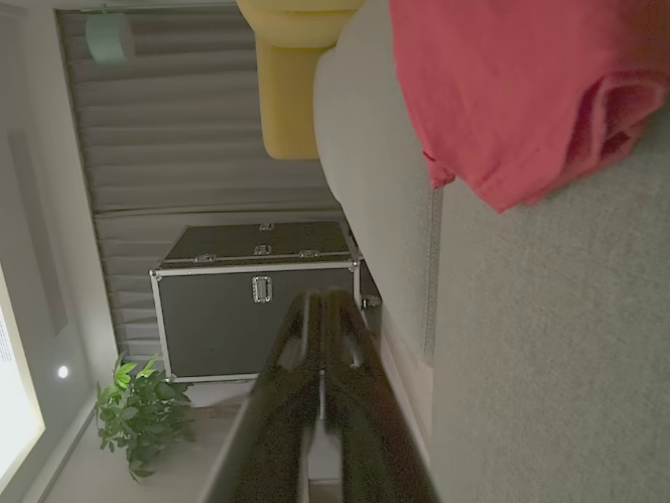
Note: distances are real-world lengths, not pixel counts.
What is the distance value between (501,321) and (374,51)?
2.037ft

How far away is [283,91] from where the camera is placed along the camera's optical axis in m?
2.706

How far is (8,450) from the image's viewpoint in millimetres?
2997

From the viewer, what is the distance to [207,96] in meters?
3.539

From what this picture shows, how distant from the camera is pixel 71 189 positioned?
3.616 m

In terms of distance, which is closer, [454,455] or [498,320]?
[498,320]

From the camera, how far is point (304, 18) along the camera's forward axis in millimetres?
1565

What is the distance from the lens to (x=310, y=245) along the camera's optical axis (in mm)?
3085

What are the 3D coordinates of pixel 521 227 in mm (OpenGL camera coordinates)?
(89, 11, -241)

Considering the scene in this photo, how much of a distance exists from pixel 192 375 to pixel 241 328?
0.433 meters

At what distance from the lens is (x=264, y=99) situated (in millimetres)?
2773

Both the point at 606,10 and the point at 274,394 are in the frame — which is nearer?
the point at 274,394

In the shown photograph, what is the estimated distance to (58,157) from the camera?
3.538 meters

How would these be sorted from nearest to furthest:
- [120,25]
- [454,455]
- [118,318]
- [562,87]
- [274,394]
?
[274,394], [562,87], [454,455], [120,25], [118,318]

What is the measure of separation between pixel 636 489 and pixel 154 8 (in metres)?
3.845

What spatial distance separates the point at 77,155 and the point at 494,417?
12.794 feet

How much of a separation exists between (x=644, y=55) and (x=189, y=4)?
3.753m

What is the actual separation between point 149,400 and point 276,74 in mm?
2321

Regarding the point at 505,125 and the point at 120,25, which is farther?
the point at 120,25

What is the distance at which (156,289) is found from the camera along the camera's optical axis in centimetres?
273.1

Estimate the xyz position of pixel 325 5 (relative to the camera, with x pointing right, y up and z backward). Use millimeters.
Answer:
(-26, 661, -1352)

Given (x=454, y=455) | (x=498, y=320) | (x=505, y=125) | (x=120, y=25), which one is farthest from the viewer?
(x=120, y=25)

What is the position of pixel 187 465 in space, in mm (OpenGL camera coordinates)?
(-1012, -1469, -3325)
